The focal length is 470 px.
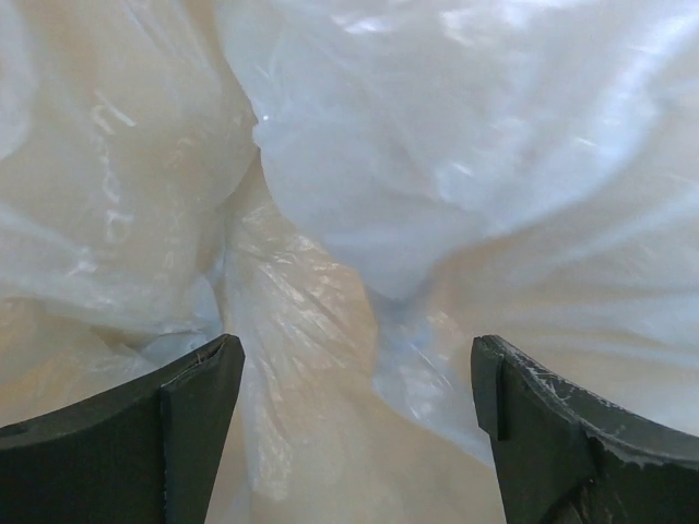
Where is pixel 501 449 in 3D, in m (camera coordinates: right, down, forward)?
(0.039, 0.048, 0.116)

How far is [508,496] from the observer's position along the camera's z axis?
11.0 centimetres

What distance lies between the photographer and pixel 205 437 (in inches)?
4.64

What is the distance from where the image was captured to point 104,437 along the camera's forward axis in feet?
0.253

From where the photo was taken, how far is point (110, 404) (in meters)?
0.090

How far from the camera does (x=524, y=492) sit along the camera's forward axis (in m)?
0.099

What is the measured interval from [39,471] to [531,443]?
0.085m

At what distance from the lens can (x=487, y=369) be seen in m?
0.129

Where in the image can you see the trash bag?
[529, 143]

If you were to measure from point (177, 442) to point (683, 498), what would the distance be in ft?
0.301

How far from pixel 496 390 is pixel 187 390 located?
0.076 meters

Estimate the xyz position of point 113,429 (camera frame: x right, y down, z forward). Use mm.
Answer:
(-39, 28, 80)

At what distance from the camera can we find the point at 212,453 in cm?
12.3

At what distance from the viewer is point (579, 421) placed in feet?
0.253

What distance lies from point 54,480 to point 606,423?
8.5cm
